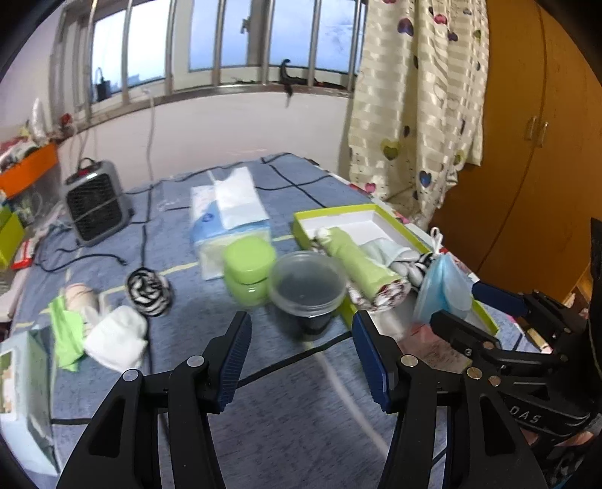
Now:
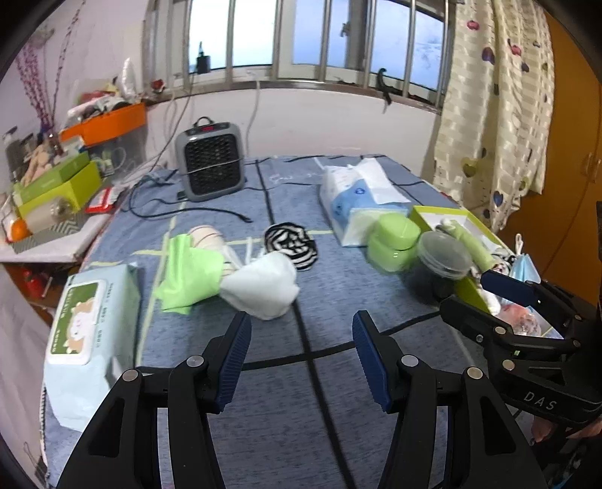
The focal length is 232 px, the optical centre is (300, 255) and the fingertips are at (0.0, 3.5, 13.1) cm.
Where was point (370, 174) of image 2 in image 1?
[235, 190]
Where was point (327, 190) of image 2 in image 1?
[191, 217]
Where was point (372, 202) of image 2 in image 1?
[221, 228]
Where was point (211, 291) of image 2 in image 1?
[81, 350]
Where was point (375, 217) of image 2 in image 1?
[228, 244]
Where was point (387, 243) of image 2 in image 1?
[236, 278]
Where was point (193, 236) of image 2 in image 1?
[66, 297]
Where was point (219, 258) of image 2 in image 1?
[80, 320]
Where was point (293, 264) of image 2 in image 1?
[145, 314]
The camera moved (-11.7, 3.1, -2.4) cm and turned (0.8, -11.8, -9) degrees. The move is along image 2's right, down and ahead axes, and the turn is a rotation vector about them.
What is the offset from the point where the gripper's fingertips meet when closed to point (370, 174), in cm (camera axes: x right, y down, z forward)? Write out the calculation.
Same point in image 1: (235, 190)
Lens distortion: too large to triangulate
Estimated depth ≈ 32.2 cm
Right of the camera ≈ 10.6 cm
Down from the camera ≈ -12.2 cm
From the fingertips = (right, down, depth) − fingertips = (10.6, -12.2, 32.2) − (0.0, 3.5, 13.1) = (10.6, -15.7, 19.1) cm
Is that point where the fingertips would close? no
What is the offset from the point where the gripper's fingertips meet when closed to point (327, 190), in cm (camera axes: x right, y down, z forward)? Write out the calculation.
Same point in image 1: (191, 217)
Lens distortion: too large to triangulate
Estimated depth ≈ 33.3 cm
Right of the camera ≈ 4.0 cm
Down from the camera ≈ -9.6 cm
From the fingertips = (right, down, depth) − fingertips = (4.0, -9.6, 33.3) − (0.0, 3.5, 13.1) = (4.0, -13.1, 20.2) cm
Is that point where the fingertips would close? no
